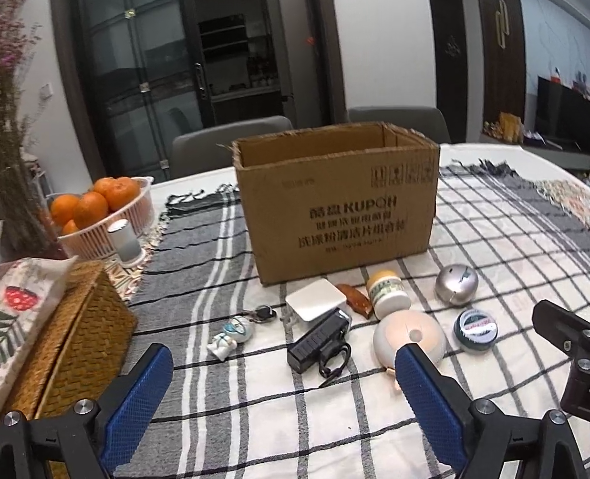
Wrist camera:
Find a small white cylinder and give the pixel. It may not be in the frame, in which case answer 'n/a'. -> (122, 242)
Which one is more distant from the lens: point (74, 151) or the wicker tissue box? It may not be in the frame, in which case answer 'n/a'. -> Of the pair point (74, 151) and the wicker tissue box, the one farther out is point (74, 151).
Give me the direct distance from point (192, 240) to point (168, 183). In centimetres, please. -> The distance separating point (192, 240) and point (168, 183) is roughly 37.7 centimetres.
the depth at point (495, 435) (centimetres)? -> Looking through the camera, point (495, 435) is about 4.9 centimetres away.
